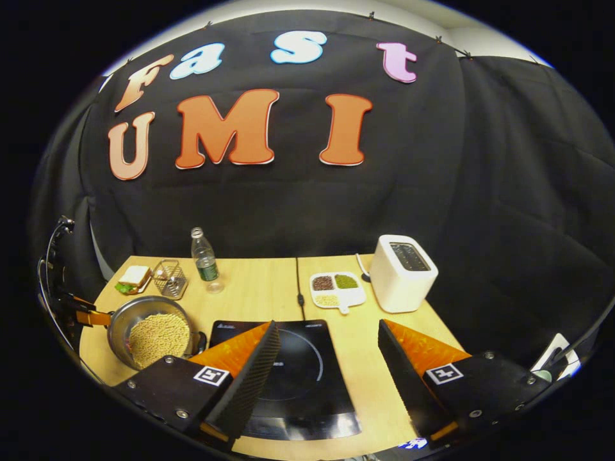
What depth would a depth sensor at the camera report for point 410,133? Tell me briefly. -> Maybe 59.3 cm.
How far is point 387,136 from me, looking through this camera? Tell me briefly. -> Maybe 59.7 cm.
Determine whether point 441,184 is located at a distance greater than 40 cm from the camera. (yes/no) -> yes
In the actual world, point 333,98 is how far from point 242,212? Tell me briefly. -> About 53.4 cm.
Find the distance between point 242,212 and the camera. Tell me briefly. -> Somewhere near 70.6 cm.
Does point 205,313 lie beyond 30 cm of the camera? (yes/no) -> yes
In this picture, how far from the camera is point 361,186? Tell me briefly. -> 69.8 cm.
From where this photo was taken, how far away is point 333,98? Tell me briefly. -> Looks like 51.3 cm.
